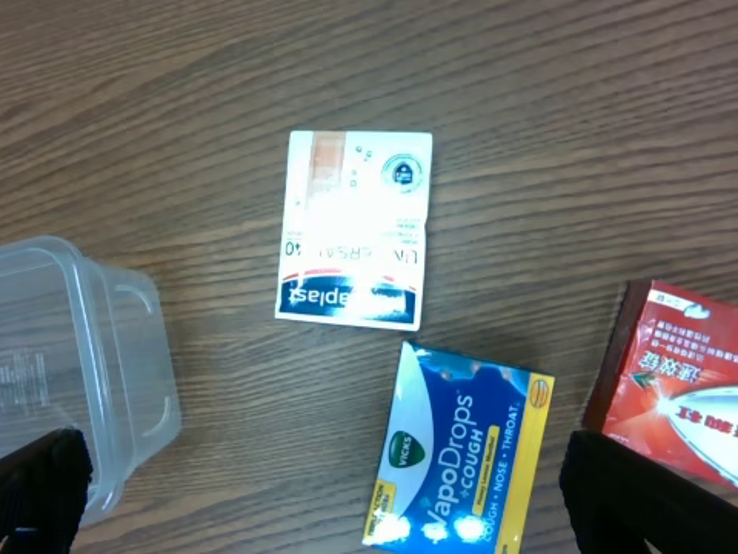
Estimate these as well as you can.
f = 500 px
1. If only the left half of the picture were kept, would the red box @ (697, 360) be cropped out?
Yes.
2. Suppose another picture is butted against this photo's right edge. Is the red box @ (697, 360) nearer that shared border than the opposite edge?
Yes.
